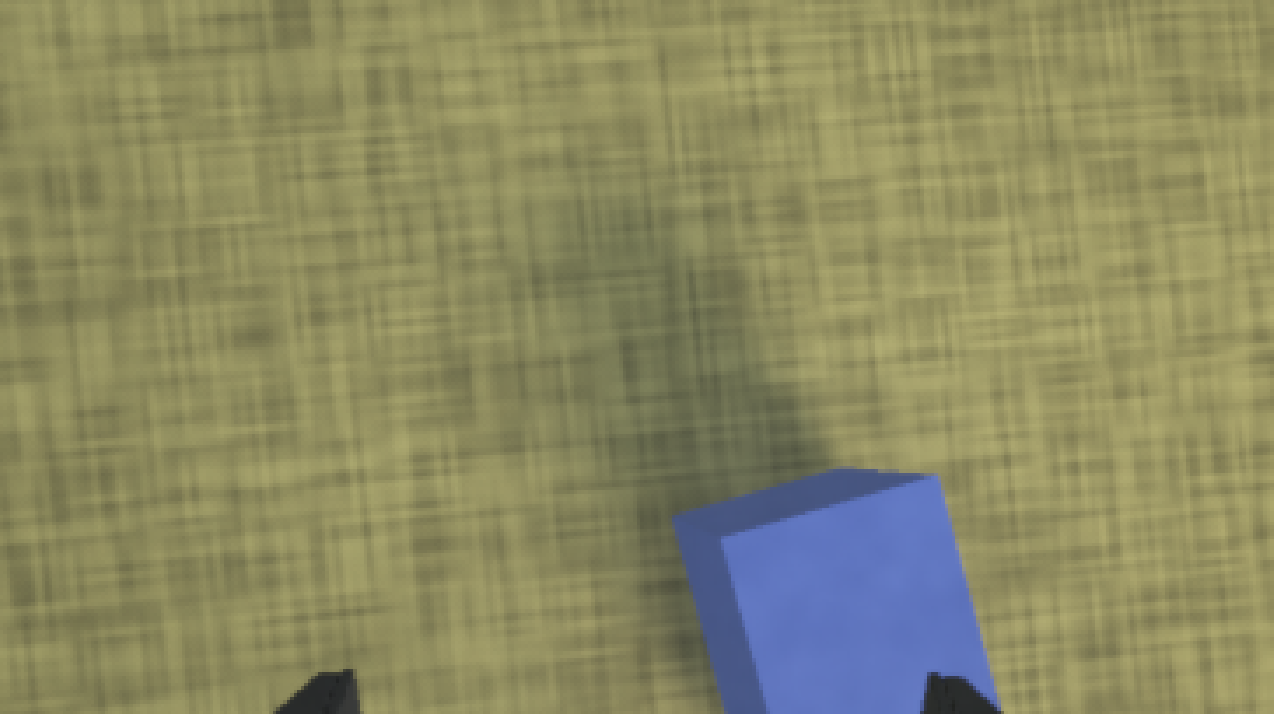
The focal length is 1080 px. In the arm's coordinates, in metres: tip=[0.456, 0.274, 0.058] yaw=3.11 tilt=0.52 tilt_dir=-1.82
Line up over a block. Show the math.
Block: at (834, 635)
Going straight down, the gripper lands at: (574, 580)
Offset right in the picture ~ 0.046 m
Offset up in the picture ~ -0.003 m
Picture right, in the arm's axes = (cos(yaw), sin(yaw)) = (cos(3.11), sin(3.11)) = (-1.000, 0.032)
Picture up, in the arm's axes = (-sin(yaw), cos(yaw)) = (-0.032, -1.000)
Move = offset right * picture right + offset up * picture up = 0.046 * (-1.000, 0.032) + (-0.003) * (-0.032, -1.000) = (-0.046, 0.004) m
New position = tip + move = (0.456, 0.274) + (-0.046, 0.004) = (0.410, 0.278) m
Distance to move = sqrt((-0.046)**2 + 0.004**2) = 0.046 m
Lined up already (within 0.02 m)? 0.046 >= 0.02, so no
